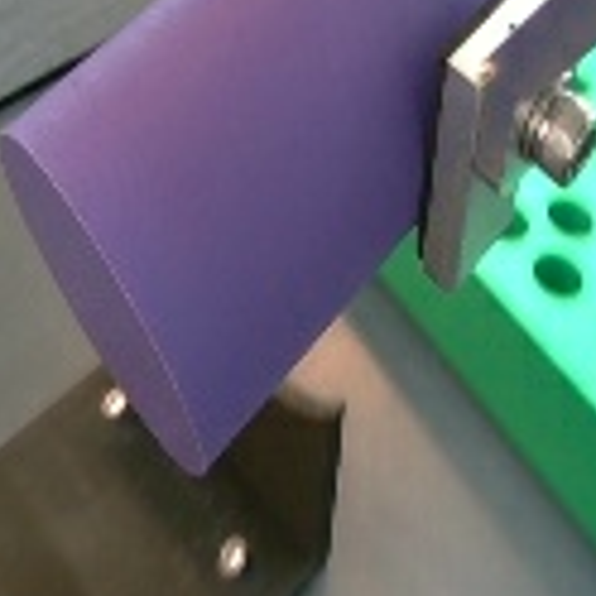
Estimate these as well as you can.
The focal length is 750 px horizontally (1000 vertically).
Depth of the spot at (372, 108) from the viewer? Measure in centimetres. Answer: Roughly 12.4 cm
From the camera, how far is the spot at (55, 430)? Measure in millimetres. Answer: Roughly 318 mm
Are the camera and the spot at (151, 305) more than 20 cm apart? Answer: No
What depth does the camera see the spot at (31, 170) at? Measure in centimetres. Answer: Roughly 12.0 cm
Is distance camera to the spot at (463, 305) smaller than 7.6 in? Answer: No
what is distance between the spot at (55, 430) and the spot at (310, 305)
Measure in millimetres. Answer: Roughly 221 mm
